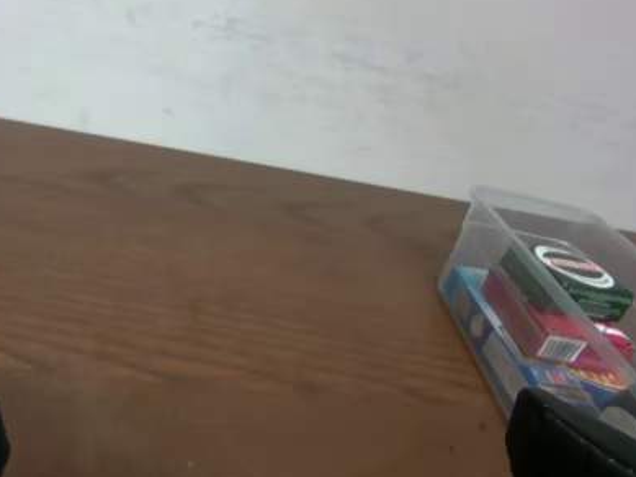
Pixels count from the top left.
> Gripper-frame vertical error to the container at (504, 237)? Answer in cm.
down: 10.9
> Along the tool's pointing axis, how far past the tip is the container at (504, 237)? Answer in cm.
28.8
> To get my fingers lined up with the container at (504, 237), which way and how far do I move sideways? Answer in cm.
right: 19.8
